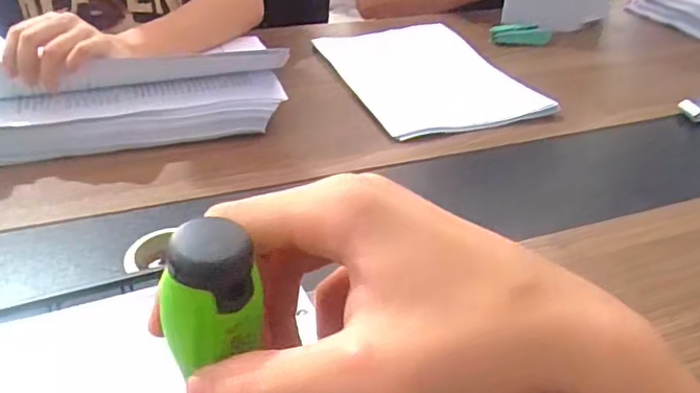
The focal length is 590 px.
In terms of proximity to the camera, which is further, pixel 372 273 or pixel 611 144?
pixel 611 144

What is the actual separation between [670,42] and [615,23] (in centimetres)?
12.1

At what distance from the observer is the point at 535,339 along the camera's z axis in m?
0.16

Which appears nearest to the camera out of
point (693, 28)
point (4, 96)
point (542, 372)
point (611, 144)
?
point (542, 372)

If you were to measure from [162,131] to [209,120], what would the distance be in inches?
1.95

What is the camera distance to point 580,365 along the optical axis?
0.16m

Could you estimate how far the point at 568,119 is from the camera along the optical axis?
754 millimetres

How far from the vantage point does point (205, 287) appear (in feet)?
0.53

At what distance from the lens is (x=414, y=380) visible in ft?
0.49

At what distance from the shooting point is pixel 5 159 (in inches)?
22.07

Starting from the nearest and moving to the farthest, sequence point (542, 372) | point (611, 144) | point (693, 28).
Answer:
1. point (542, 372)
2. point (611, 144)
3. point (693, 28)

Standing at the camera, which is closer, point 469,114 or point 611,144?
point 469,114

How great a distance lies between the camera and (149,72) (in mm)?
630

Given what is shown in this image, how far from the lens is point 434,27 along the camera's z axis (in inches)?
36.65

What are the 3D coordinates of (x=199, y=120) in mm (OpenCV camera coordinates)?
(-161, -81, 627)

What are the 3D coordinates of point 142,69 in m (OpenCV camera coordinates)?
(-0.222, -0.136, 0.628)

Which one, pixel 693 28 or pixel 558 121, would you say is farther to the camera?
pixel 693 28

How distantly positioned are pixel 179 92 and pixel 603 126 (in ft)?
1.78

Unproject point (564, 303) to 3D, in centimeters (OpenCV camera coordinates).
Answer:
(6.0, 3.0, 16.5)

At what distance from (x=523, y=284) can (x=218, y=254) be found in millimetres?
87

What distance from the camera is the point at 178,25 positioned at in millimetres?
731

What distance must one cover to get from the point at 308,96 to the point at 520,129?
0.27m

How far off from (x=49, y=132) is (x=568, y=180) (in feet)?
2.19
